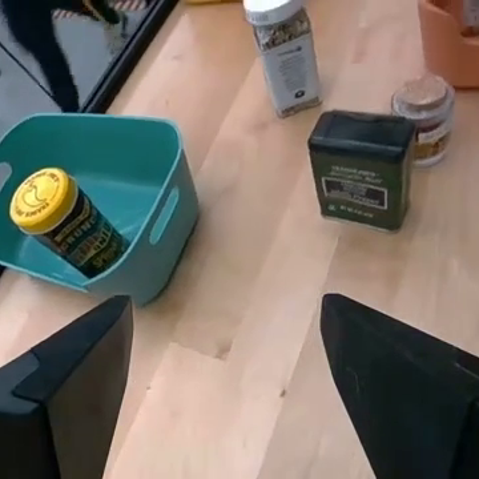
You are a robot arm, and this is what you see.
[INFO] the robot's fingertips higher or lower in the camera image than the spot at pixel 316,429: higher
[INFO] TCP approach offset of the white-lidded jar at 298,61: 28.4 cm
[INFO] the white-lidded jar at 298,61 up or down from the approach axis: up
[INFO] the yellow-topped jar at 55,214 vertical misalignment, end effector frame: down 2.5 cm
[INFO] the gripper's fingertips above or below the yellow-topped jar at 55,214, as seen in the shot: below
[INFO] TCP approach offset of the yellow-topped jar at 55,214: 18.0 cm
